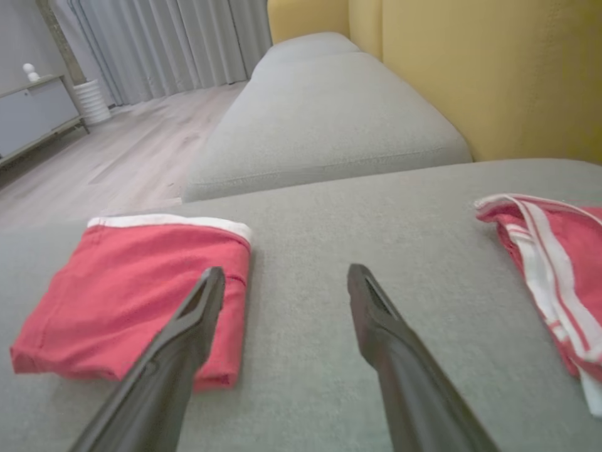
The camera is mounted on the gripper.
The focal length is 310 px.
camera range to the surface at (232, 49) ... 3277 millimeters
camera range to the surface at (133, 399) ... 57 millimeters
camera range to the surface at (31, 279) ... 320 millimeters
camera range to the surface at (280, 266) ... 272 millimeters
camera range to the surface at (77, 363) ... 177 millimeters
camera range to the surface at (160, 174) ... 1570 millimeters
